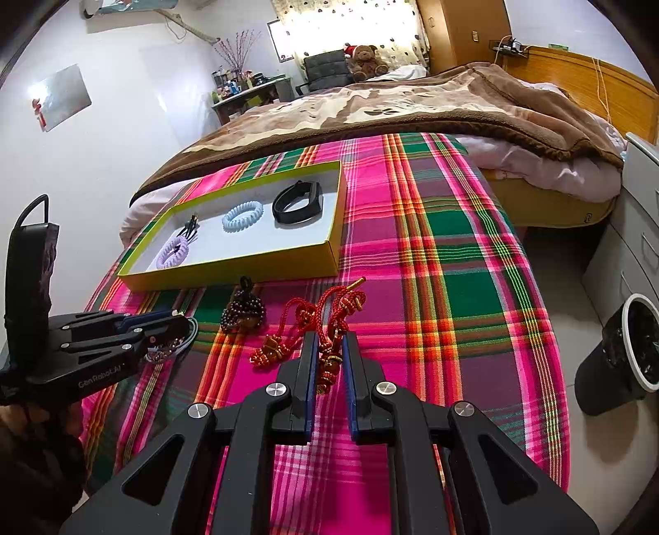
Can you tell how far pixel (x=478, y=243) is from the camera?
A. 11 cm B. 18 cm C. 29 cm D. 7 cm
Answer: B
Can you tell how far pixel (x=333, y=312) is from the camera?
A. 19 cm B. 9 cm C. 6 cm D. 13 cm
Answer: D
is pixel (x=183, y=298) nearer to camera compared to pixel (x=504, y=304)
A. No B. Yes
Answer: A
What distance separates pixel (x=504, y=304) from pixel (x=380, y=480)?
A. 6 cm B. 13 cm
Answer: B
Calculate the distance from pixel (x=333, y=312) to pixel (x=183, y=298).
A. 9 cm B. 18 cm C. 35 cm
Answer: B
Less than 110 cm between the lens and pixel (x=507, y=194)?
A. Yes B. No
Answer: A
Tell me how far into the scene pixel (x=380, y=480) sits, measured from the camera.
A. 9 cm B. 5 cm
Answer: A
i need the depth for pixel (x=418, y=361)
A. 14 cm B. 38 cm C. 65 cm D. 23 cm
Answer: A
